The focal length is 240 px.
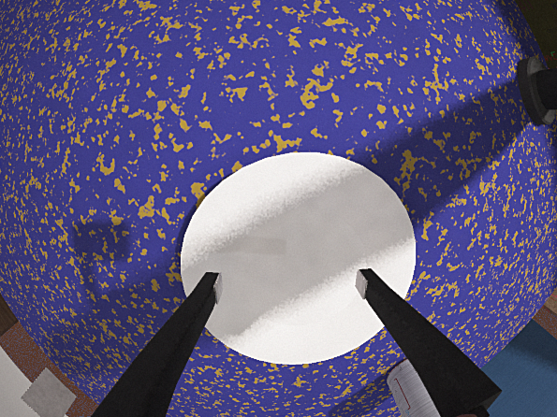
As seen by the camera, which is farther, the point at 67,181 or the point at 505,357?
the point at 505,357

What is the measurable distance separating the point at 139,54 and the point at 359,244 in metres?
0.251

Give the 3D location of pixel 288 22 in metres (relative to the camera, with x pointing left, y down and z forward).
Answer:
(-0.009, -0.150, 0.154)

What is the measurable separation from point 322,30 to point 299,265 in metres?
0.196

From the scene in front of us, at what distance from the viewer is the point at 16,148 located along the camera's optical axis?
0.163 metres

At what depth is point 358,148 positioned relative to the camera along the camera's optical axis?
7.05 inches

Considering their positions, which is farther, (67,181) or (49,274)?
(49,274)

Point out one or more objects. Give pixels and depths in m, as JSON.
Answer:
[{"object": "can", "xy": [412, 398], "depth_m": 0.180}, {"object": "plate", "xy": [298, 255], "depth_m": 0.194}]

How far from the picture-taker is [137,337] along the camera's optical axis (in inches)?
8.62

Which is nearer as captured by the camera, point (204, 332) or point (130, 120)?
point (130, 120)

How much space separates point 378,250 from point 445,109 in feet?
0.472

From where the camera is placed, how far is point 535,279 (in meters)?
0.226

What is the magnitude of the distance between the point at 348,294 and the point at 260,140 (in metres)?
0.152

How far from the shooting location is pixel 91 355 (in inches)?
9.11

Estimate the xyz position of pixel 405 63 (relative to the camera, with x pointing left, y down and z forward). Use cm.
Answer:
(-11.0, -12.6, 16.2)

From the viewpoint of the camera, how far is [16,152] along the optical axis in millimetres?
164

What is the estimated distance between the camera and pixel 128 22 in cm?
14.5

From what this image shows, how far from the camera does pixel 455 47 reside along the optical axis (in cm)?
15.6
